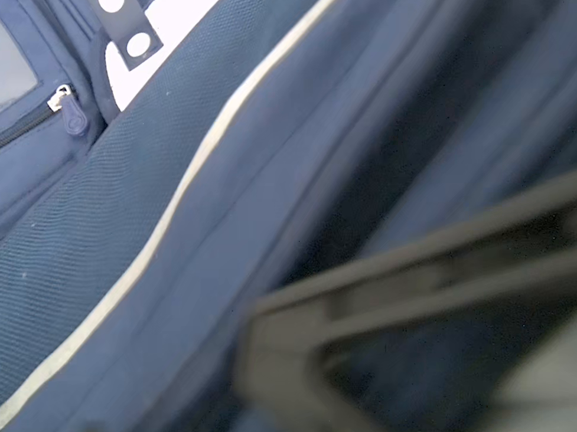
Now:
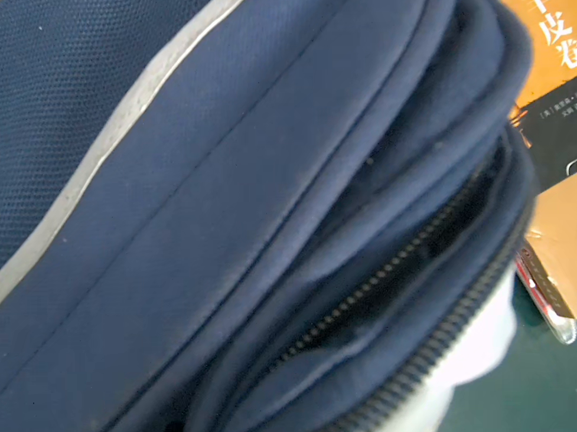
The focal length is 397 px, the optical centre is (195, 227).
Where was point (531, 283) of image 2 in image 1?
out of view
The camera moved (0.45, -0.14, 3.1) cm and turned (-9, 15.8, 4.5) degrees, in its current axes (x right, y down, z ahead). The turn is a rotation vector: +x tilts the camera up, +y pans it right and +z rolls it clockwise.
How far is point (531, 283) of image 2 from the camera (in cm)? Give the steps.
Match in image 1: out of view, so can't triangulate
Estimated depth ≈ 23.0 cm
